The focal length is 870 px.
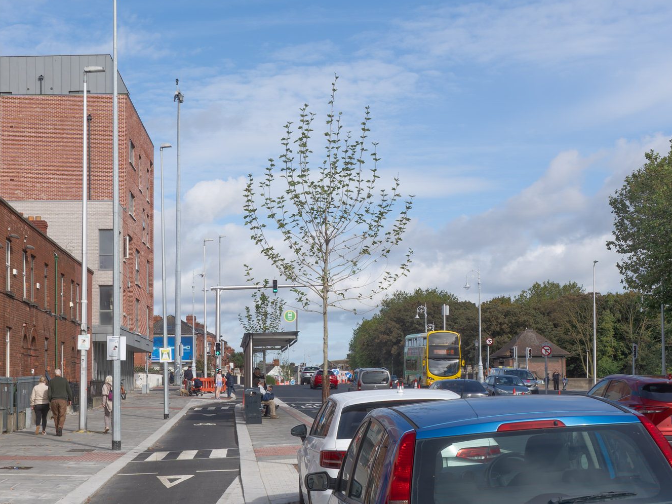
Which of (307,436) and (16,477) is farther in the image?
(16,477)

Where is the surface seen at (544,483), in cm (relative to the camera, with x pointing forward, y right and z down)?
(379, 91, 101)

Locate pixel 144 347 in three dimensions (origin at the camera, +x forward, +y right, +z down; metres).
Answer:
(57.29, -12.66, 6.33)

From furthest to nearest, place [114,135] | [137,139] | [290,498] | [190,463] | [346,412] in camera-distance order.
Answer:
1. [137,139]
2. [114,135]
3. [190,463]
4. [290,498]
5. [346,412]

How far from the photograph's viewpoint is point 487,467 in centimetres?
389

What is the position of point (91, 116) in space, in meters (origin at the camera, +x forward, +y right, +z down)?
(51.18, -14.44, -8.01)

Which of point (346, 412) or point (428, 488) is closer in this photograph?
point (428, 488)

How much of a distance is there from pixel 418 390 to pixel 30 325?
2538cm

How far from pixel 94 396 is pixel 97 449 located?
20.4m

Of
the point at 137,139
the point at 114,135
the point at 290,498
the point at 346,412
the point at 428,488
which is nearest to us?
the point at 428,488

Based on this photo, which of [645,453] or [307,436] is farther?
[307,436]

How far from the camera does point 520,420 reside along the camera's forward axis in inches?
155

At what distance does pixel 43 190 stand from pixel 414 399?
150 feet

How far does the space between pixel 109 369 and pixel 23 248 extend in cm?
2325

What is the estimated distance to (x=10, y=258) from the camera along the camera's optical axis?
95.3ft

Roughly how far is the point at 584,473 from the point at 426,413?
2.72 feet

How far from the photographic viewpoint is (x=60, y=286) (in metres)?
37.9

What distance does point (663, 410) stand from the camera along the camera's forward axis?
543 inches

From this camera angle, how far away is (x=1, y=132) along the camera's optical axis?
50918 millimetres

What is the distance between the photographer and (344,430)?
8665mm

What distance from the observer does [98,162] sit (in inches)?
1999

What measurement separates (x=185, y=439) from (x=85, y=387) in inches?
157

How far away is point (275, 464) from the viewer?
16.5 metres
